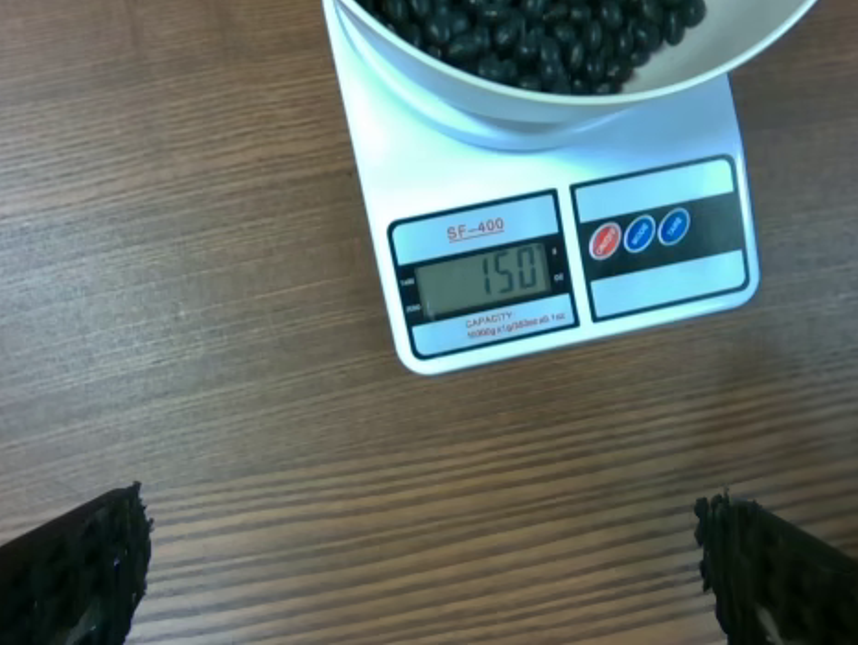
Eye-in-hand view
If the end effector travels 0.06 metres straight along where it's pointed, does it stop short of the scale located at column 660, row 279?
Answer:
Yes
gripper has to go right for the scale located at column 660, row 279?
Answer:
Yes
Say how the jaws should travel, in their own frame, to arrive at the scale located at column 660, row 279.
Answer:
Right 0.089 metres / down 0.021 metres / forward 0.153 metres
